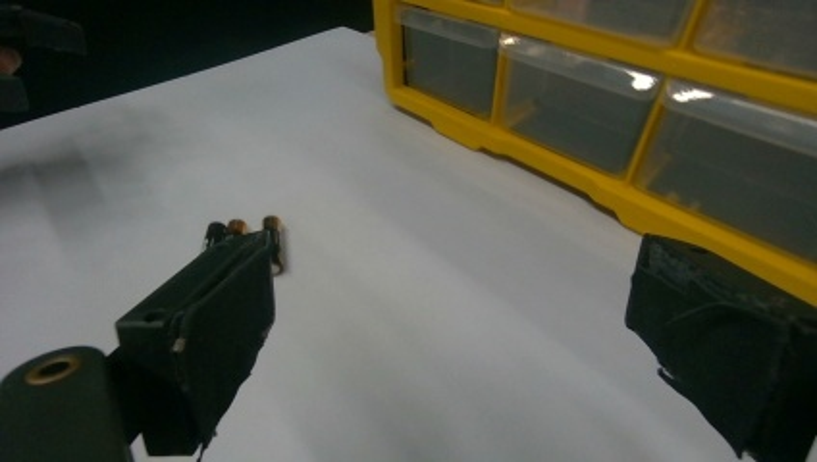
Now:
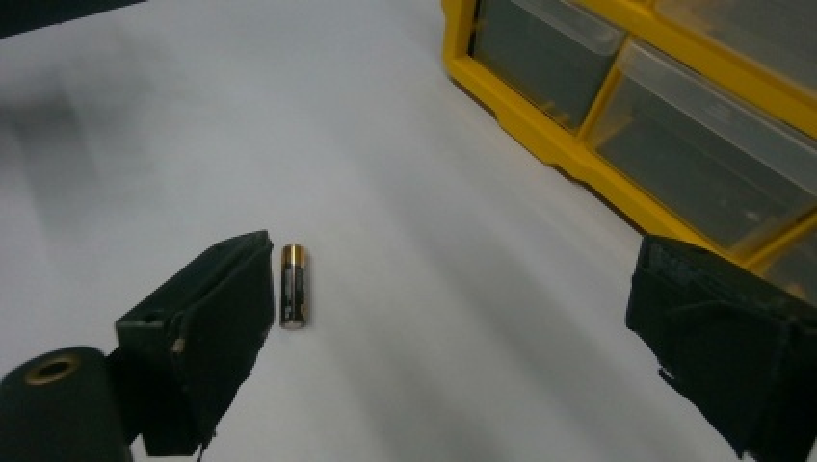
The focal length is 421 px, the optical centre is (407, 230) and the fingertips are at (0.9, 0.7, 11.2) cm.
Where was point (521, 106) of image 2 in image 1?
[449, 111]
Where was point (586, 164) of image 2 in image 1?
[503, 139]
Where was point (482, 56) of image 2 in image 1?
[417, 85]
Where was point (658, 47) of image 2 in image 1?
[520, 33]
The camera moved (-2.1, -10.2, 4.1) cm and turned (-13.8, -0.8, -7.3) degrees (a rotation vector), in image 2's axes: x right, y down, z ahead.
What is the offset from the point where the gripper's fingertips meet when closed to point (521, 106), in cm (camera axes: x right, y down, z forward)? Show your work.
Same point in image 1: (449, 111)
Lens distortion: small
Corrected for the turn = (449, 111) rotated by (13.8, 0.8, 7.3) degrees = (483, -1)
Shift in y = -1 - 106 = -107 px
Pixels from centre = -1 - 230 = -231 px
Depth = (focal length × move down - pixels from centre × move ahead) / shift = (421 × (-10.2) - (-231) × 4.1) / (-107) = (-4294.2 - (-947.1)) / (-107) = -3347.1 / (-107) = 31.3 cm
Right of the camera = (x - centre x) × depth / focal length = (521 - 407) × 31.3 / 421 = 8.5 cm
Down from the camera = (y - centre y) × depth / focal length = (106 - 230) × 31.3 / 421 = -9.2 cm
Offset = (right, down, depth) - fingertips = (8.5, -9.2, 31.3) - (0.9, 0.7, 11.2) = (7.6, -9.9, 20.1) cm
Between the fingers? no
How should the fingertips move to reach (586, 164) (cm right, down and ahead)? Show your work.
Same point in image 1: (503, 139)
Lens distortion: small
Corrected for the turn = (503, 139) rotated by (13.8, 0.8, 7.3) degrees = (536, 40)
Shift in y = 40 - 164 = -124 px
Pixels from centre = 40 - 230 = -190 px
Depth = (focal length × move down - pixels from centre × move ahead) / shift = (421 × (-10.2) - (-190) × 4.1) / (-124) = (-4294.2 - (-779)) / (-124) = -3515.2 / (-124) = 28.3 cm
Right of the camera = (x - centre x) × depth / focal length = (586 - 407) × 28.3 / 421 = 12.0 cm
Down from the camera = (y - centre y) × depth / focal length = (164 - 230) × 28.3 / 421 = -4.4 cm
Offset = (right, down, depth) - fingertips = (12.0, -4.4, 28.3) - (0.9, 0.7, 11.2) = (11.1, -5.1, 17.1) cm
Between the fingers? no
